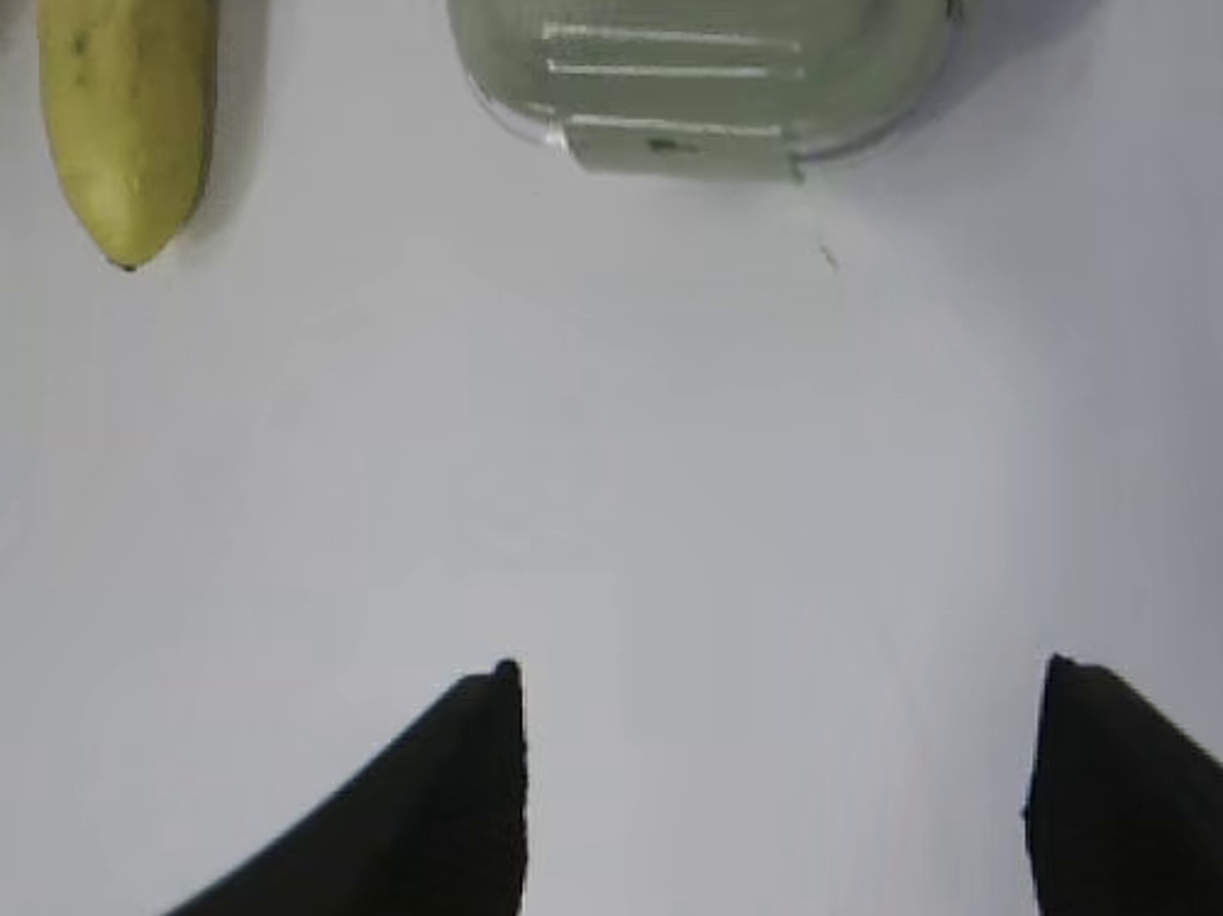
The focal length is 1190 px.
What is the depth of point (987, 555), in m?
0.27
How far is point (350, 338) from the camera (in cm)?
30.3
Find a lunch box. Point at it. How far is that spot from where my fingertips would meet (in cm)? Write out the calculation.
Where the fingertips would meet: pixel (774, 752), depth ≈ 12.1 cm
Lunch box: pixel (696, 47), depth ≈ 22.5 cm
Forward = object depth − fingertip depth = 22.5 − 12.1 = 10.4 cm
Right of the fingertips ≈ -1.6 cm
Down from the fingertips ≈ -11.0 cm
Straight-line distance = √(forward² + right² + down²) = √(10.4² + (-1.6)² + (-11.0)²) = 15.2 cm
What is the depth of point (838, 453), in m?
0.28
